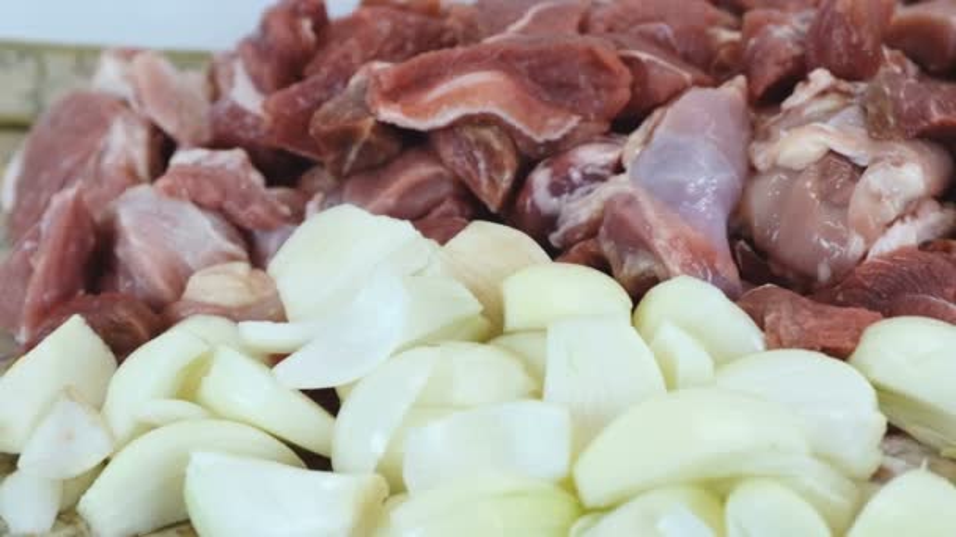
Tell me the distance from the camera to the pale pink meat piece at (505, 87). A rough figure will do. Answer in a sentence.
Answer:
The image puts the pale pink meat piece at (505, 87) at a depth of 494 mm.
between the onion piece at (818, 402) and the spot at (153, 69) which is further from camera
Answer in a sentence.
Answer:
Of the onion piece at (818, 402) and the spot at (153, 69), the more remote from the camera is the spot at (153, 69).
Depth to the sliced white onion wedge at (681, 442), please. A rough figure will do. Answer in a sentence.
Answer:
From the viewpoint of this photo, the sliced white onion wedge at (681, 442) is 359 mm away.
Give the depth of the chopped onion at (491, 445) relative to the camera. A rough figure will do. Answer in a sentence.
Answer:
The distance from the camera to the chopped onion at (491, 445) is 375 mm.
how far behind the spot at (349, 335), depth-wise, is the spot at (540, 7)? A rough figure will do. Answer in a sentence.
Answer:
Along the optical axis, the spot at (540, 7) is offset behind the spot at (349, 335) by 145 mm.
Depth to the spot at (411, 431), please. A rough figure will do. Answer in a sentence.
Answer:
From the lens, the spot at (411, 431) is about 385 mm away.
